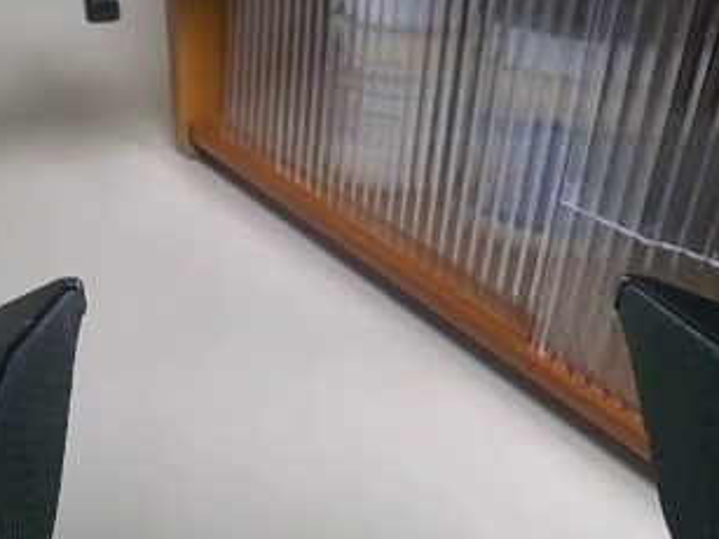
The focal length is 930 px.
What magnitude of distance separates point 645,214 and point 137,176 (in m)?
0.26

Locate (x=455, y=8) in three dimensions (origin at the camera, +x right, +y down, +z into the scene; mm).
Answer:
(29, -80, 287)

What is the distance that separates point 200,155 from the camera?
1.502 ft

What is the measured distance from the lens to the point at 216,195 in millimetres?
436

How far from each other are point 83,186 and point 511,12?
241 mm

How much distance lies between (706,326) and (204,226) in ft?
1.11

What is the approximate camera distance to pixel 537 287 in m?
0.31

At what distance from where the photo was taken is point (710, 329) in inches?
3.61

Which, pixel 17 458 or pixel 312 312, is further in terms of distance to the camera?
pixel 312 312

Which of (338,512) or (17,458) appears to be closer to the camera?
(17,458)

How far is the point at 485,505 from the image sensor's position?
11.68 inches

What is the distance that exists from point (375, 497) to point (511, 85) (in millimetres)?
135

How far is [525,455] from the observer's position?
0.32 meters

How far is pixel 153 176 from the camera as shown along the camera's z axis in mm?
445

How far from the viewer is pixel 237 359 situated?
1.128 ft

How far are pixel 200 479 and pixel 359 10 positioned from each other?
167 mm

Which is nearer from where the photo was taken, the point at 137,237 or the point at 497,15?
the point at 497,15

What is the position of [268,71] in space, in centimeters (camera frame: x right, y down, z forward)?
(-3.7, -8.0, 37.0)

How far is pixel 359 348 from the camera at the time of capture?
35.5cm

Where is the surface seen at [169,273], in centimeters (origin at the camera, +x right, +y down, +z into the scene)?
(-8.0, 0.2, 38.5)

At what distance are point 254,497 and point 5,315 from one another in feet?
0.70

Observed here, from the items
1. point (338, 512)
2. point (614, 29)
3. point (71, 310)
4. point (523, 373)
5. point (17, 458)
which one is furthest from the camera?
point (523, 373)

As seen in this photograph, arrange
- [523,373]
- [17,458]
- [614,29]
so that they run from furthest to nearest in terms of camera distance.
[523,373], [614,29], [17,458]
